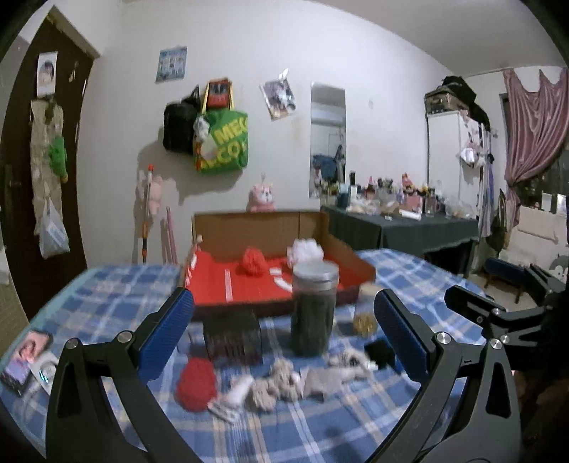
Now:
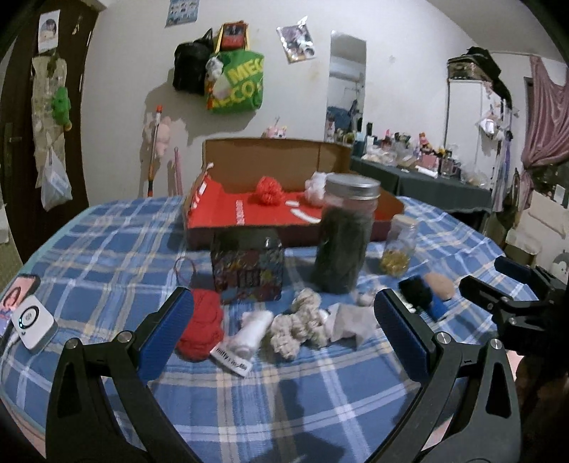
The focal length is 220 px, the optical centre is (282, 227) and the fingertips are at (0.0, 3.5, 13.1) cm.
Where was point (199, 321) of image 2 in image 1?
[197, 381]
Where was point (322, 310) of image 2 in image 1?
[295, 373]
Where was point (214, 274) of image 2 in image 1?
[207, 348]
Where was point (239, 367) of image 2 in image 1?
[230, 417]
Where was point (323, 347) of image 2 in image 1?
[296, 401]
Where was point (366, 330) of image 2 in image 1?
[332, 387]
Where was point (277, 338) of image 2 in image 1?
[257, 396]
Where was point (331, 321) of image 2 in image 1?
[302, 382]
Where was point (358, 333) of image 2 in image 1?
[324, 391]
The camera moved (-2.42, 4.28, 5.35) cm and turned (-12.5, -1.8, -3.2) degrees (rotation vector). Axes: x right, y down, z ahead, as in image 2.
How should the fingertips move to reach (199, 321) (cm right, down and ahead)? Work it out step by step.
Match in image 1: (197, 381)
Lens distortion: too large to triangulate
Depth ≈ 15.8 cm
Right of the camera ≈ -6.8 cm
Down from the camera ≈ 7.6 cm
Offset = (right, down, depth) - fingertips = (-6.8, 7.6, 15.8) - (0.0, 3.5, 13.1) = (-6.8, 4.1, 2.7) cm
Is that point where the fingertips would close? no
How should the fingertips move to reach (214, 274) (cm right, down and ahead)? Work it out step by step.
Match in image 1: (207, 348)
Lens distortion: too large to triangulate
Depth ≈ 19.6 cm
Right of the camera ≈ -6.4 cm
Down from the camera ≈ 4.4 cm
Offset = (right, down, depth) - fingertips = (-6.4, 4.4, 19.6) - (0.0, 3.5, 13.1) = (-6.4, 0.9, 6.5) cm
Is that point where the fingertips would close? no
